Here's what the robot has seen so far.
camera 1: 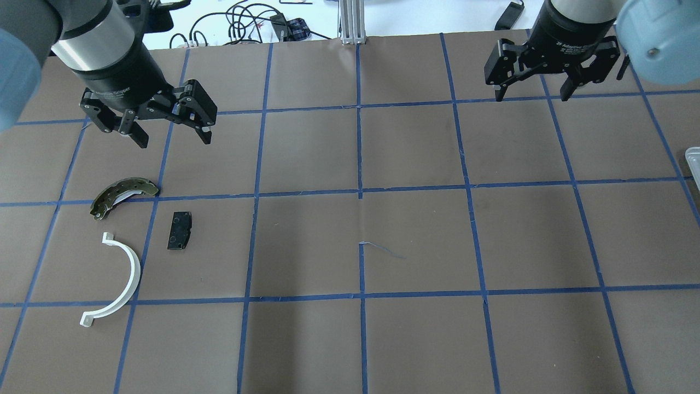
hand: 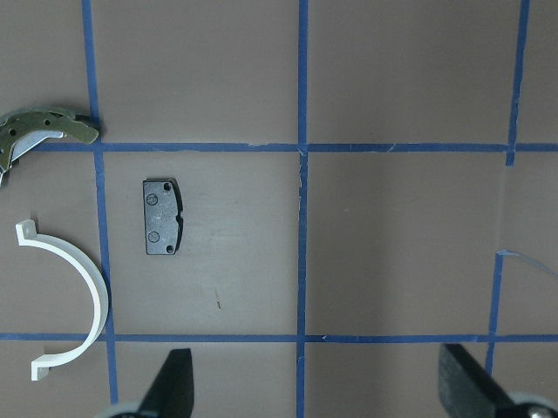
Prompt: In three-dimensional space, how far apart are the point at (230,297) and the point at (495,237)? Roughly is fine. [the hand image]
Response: 33 cm

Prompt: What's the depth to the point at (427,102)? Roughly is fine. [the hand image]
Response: 46 cm

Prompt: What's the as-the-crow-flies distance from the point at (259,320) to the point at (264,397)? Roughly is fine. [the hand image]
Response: 11 cm

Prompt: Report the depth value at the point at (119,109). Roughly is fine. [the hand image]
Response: 46 cm

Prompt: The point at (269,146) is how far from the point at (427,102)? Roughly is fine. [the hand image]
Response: 19 cm

